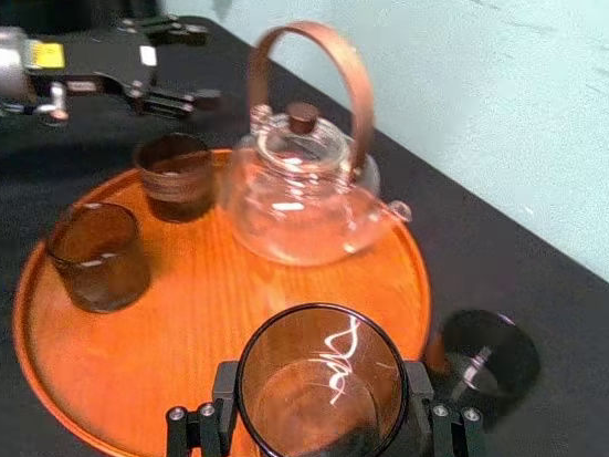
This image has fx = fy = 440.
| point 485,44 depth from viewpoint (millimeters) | 425 |
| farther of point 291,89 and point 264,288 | point 291,89 |
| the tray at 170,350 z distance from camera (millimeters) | 318 |
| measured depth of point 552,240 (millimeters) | 442 |
